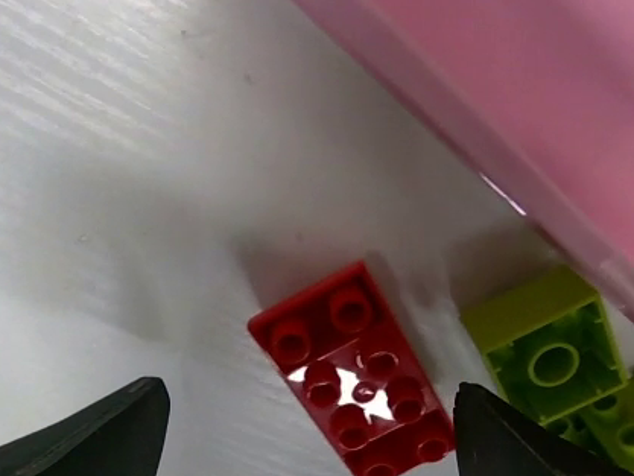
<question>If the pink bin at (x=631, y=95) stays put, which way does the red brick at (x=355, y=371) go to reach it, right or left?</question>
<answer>right</answer>
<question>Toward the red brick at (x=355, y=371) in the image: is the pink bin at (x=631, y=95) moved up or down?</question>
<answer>down</answer>
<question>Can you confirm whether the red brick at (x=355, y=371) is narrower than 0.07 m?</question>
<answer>yes</answer>
